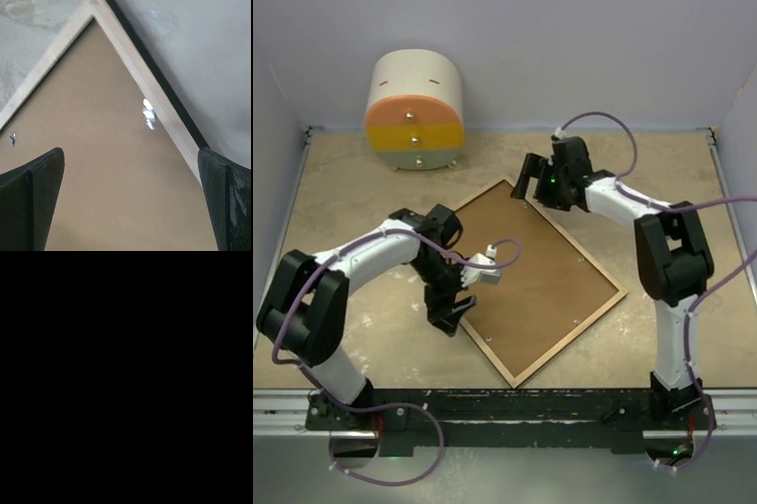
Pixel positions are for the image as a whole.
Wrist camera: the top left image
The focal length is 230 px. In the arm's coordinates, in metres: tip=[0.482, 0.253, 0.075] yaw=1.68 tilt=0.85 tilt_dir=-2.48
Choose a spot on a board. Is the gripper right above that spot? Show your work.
Board: at (91, 120)
Spot straight below the gripper: (163, 136)
Offset right in the image ≈ -0.078 m
Offset up in the image ≈ 0.008 m
Image right, in the arm's axes = (cos(yaw), sin(yaw)) = (cos(1.68), sin(1.68)) = (-0.109, 0.994)
Image up, in the arm's axes = (-sin(yaw), cos(yaw)) = (-0.994, -0.109)
Move = offset right · image right + offset up · image up = -0.078 · (-0.109, 0.994) + 0.008 · (-0.994, -0.109) = (0.001, -0.078) m
Goal = tip + move = (0.482, 0.253) + (0.001, -0.078) = (0.483, 0.175) m
Length of the move = √(0.001² + (-0.078)²) = 0.078 m
Lined up (within 0.02 m)? 0.078 ≥ 0.02, so no
